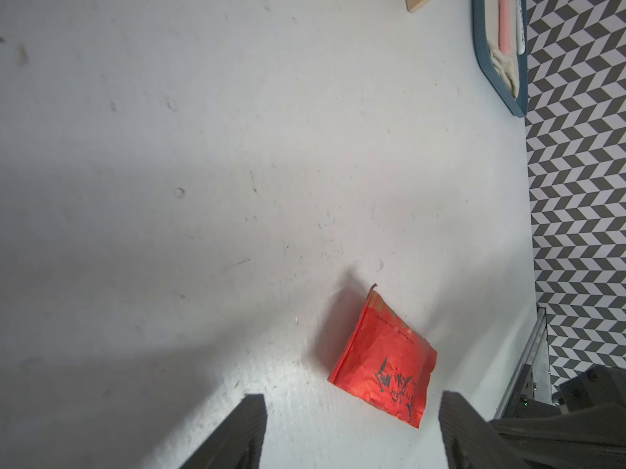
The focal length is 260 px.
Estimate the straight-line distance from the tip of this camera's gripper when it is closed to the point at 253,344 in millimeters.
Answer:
46

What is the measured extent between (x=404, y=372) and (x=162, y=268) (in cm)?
14.0

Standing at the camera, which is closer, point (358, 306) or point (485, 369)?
point (358, 306)

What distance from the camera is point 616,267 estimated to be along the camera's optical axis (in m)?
0.449

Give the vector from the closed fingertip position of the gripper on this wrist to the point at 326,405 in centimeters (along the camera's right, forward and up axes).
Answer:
(-0.2, 5.0, -3.3)

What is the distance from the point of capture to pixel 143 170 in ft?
0.324

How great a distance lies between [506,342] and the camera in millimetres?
355

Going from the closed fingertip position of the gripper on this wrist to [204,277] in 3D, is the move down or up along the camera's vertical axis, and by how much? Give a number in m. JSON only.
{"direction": "up", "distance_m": 0.040}

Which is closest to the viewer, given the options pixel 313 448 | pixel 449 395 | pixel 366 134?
pixel 449 395

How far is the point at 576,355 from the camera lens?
517mm

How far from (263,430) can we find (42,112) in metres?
0.112

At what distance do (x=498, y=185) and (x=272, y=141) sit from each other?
0.366 metres

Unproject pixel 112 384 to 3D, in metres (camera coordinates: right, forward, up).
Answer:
(-0.063, 0.089, -0.045)

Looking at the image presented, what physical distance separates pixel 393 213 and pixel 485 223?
0.203 metres

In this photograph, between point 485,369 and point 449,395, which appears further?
point 485,369

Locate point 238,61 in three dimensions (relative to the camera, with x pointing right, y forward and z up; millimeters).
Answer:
(-31, 123, 70)

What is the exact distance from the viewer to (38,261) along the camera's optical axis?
0.082m

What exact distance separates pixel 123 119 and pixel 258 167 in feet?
0.157

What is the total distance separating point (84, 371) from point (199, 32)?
0.120 meters

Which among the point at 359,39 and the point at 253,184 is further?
the point at 359,39

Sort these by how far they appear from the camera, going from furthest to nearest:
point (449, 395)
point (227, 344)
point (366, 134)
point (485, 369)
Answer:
point (485, 369) → point (366, 134) → point (227, 344) → point (449, 395)

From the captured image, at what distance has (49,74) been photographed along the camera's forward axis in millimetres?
87

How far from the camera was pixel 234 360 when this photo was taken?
0.113 m

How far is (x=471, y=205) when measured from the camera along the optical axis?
0.289 metres

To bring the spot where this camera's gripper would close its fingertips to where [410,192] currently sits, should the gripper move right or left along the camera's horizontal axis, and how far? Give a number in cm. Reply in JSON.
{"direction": "right", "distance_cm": 7.0}

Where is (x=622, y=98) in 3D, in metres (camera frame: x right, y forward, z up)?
(0.550, 0.425, 0.231)

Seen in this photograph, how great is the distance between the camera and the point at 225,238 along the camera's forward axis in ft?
0.374
